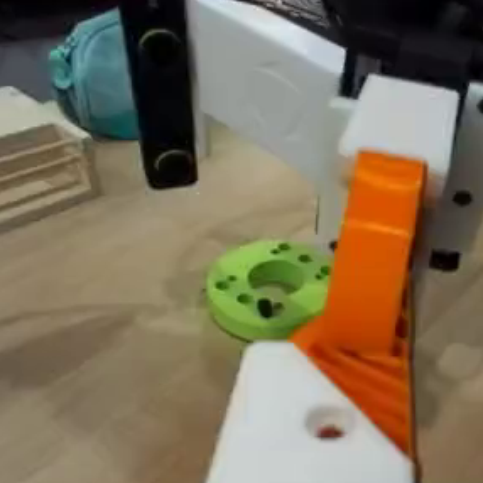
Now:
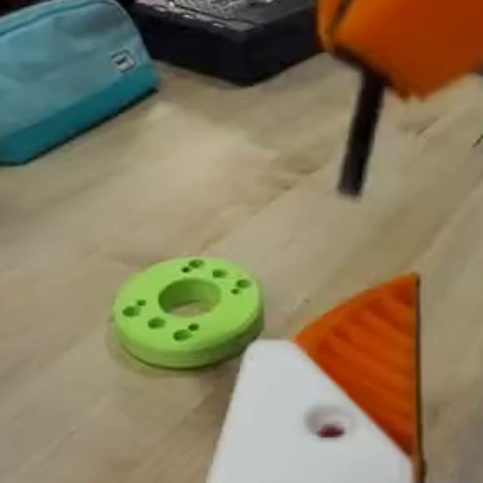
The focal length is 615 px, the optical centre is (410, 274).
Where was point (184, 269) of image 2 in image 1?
[273, 251]
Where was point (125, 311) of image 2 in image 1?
[217, 284]
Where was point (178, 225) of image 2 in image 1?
[269, 210]
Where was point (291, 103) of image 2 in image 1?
hidden
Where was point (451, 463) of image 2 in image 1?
out of view
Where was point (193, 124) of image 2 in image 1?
hidden
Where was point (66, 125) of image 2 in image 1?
hidden
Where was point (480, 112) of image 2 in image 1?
out of view
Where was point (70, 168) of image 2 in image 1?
hidden
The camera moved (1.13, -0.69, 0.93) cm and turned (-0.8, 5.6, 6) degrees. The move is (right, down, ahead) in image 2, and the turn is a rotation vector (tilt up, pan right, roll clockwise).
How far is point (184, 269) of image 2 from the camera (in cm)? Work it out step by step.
Same point in image 1: (273, 251)
Lens distortion: small
With the camera's turn undone = (273, 251) rotated by (0.8, -5.6, -6) degrees = (206, 260)
Parallax in x = 206 - 184 = 22 px
Pixels from centre = 206 - 410 = -204 px
Depth = (focal length * move right - pixels from centre * move ahead) / parallax = (615 * 1.13 - (-204) * 0.93) / 22 = (694.95 - (-189.72)) / 22 = 884.67 / 22 = 40.2 cm
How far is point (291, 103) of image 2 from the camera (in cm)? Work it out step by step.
Same point in image 1: hidden, so can't triangulate
Estimated depth ≈ 68.5 cm
